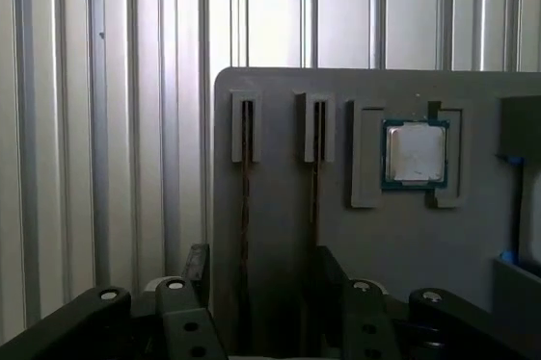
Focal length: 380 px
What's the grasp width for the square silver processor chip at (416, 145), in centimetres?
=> Probably around 3.2 centimetres.
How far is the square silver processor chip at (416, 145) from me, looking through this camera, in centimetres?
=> Somewhere near 19.9 centimetres.
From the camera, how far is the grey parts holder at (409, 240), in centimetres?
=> Roughly 21.3 centimetres from the viewpoint.
